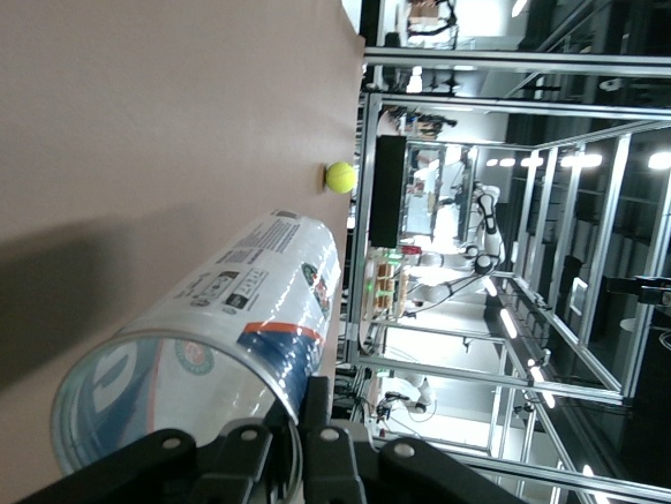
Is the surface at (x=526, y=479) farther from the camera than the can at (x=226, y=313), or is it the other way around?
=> I think the surface at (x=526, y=479).
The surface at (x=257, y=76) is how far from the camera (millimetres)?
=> I'd say 524mm.
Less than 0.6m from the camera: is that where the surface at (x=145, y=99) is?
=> Yes
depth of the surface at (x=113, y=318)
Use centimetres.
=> It's about 31.0cm away.
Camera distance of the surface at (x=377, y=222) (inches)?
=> Roughly 77.2in from the viewpoint.
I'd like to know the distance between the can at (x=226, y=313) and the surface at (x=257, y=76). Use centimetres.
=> 43.9cm or so.
